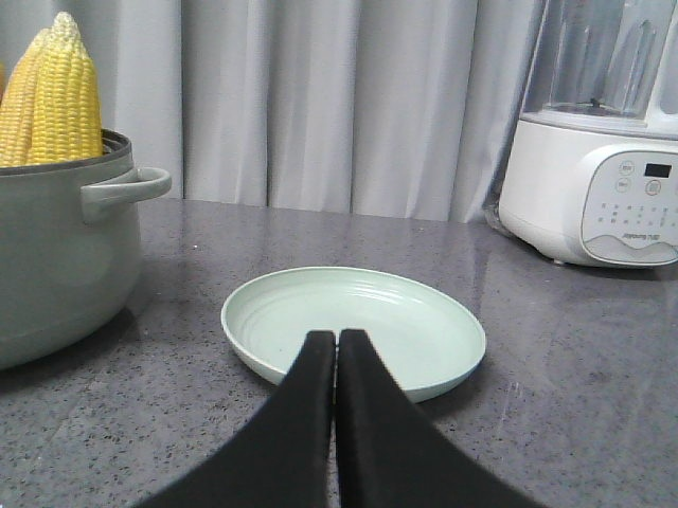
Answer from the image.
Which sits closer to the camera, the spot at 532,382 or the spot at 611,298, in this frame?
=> the spot at 532,382
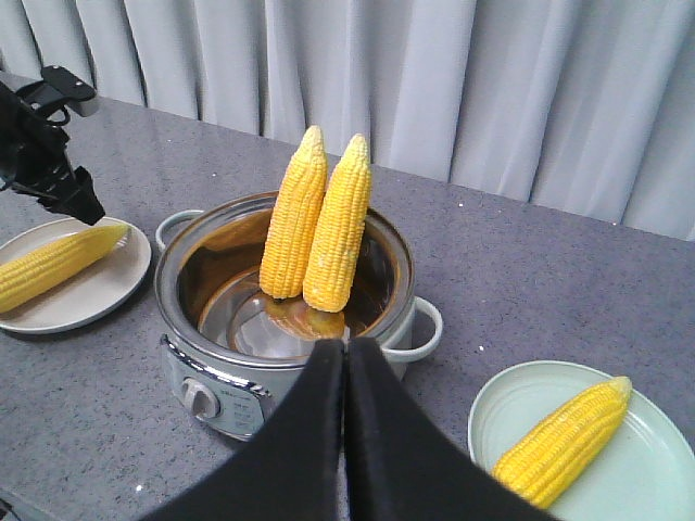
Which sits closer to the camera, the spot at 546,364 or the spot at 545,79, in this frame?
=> the spot at 546,364
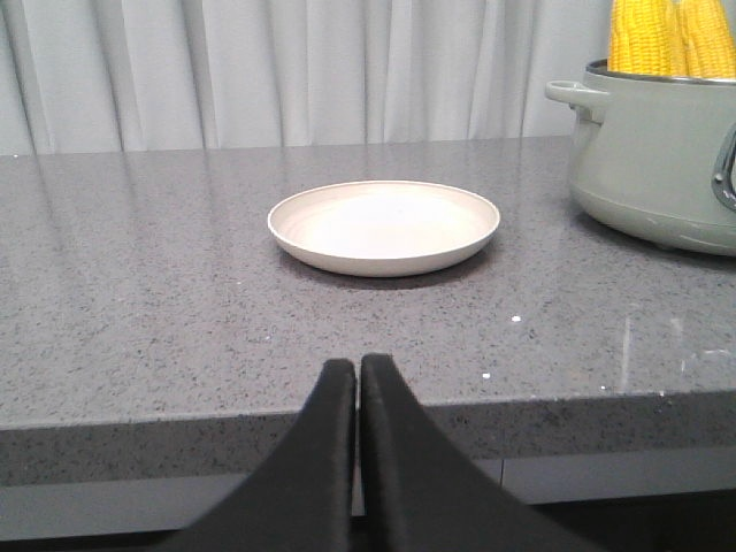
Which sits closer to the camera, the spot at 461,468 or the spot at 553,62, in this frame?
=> the spot at 461,468
